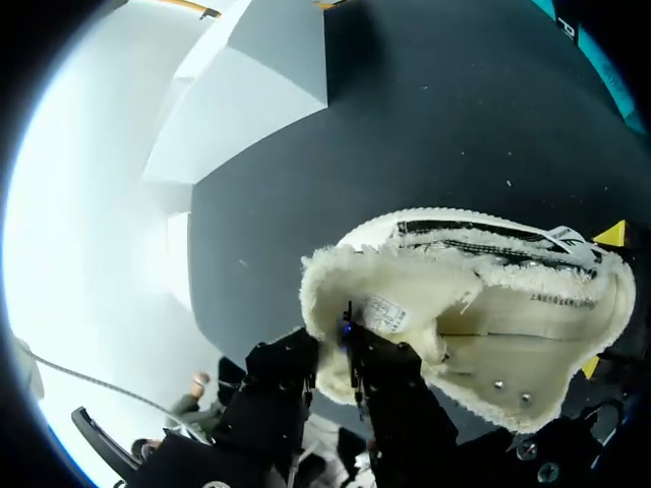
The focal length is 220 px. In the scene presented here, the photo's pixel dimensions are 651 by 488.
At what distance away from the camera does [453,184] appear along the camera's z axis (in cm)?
14.7

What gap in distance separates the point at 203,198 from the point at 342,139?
32.9 centimetres

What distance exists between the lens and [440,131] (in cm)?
14.8

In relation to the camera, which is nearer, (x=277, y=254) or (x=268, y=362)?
(x=268, y=362)

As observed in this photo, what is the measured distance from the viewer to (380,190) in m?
0.182

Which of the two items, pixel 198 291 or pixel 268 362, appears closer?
pixel 268 362

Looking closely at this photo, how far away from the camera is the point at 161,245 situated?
3.283 ft

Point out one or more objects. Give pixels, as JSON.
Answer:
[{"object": "fleecy tongue", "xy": [407, 295]}]

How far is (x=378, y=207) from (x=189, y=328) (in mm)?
1513

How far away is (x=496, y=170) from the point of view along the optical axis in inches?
4.90

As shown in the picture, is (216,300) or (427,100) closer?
(427,100)

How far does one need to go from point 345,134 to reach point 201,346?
1.609 metres

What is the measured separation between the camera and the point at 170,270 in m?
1.038

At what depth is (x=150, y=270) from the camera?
0.937 metres

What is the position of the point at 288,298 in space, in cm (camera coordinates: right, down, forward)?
(-5.2, 5.8, 24.9)

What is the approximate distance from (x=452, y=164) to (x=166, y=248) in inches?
55.84

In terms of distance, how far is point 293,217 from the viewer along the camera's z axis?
24.0 cm

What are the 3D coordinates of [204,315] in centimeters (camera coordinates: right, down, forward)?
(-28.7, 14.9, 41.0)
